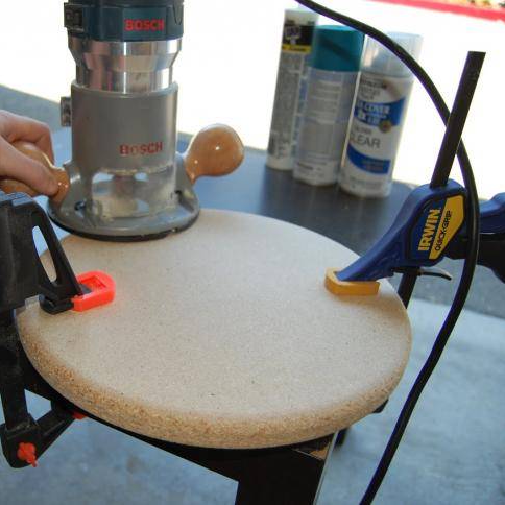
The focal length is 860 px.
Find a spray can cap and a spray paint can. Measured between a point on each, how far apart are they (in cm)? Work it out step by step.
Spray can cap: pixel (386, 56), depth ≈ 101.0 cm
Spray paint can: pixel (290, 86), depth ≈ 111.9 cm
Difference across the image ≈ 9.4 cm
Depth difference = 111.9 - 101.0 = 10.9 cm
Straight-line distance = √(difference across the image² + depth difference²) = √(9.4² + 10.9²) = 14.4 cm
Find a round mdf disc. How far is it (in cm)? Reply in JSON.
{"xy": [222, 335], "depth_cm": 74.8}
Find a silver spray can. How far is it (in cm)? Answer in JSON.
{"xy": [379, 117], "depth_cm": 103.5}
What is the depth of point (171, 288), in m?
0.807
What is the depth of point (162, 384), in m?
0.700
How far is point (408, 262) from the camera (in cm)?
76.8
